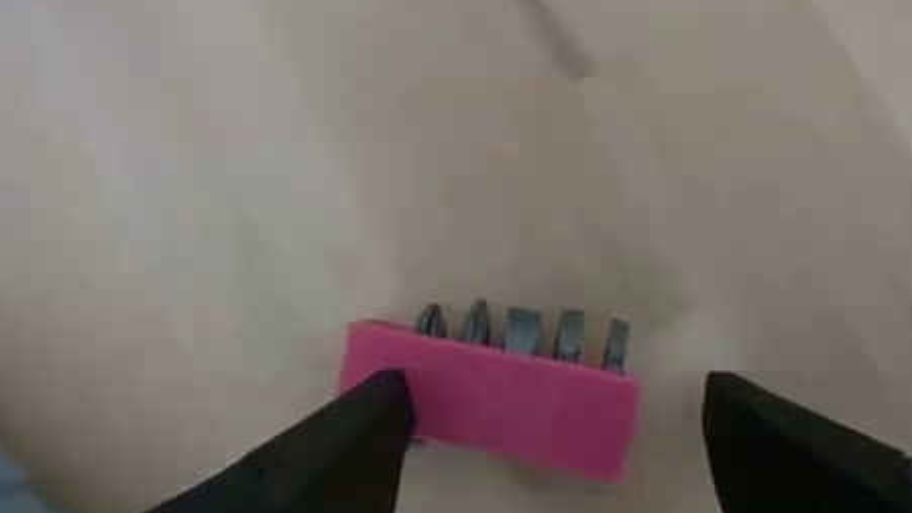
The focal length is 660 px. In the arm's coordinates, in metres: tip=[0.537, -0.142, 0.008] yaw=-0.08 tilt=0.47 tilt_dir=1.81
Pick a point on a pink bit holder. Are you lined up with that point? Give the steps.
Pink bit holder: pixel (491, 397)
Going straight down, the gripper lands at: (557, 397)
Error right in the image ≈ -0.010 m
Error up in the image ≈ 0.000 m
Image right, in the arm's axes = (cos(yaw), sin(yaw)) = (cos(-0.08), sin(-0.08)) = (0.997, -0.080)
Image up, in the arm's axes = (-sin(yaw), cos(yaw)) = (0.080, 0.997)
Move = error right × image right + error up × image up = -0.010 × (0.997, -0.080) + 0.000 × (0.080, 0.997) = (-0.010, 0.001) m
Target = tip + move = (0.537, -0.142) + (-0.010, 0.001) = (0.527, -0.141) m
Length of the move = √((-0.010)² + 0.001²) = 0.010 m
Lined up (within 0.02 m)? 0.010 < 0.02, so yes
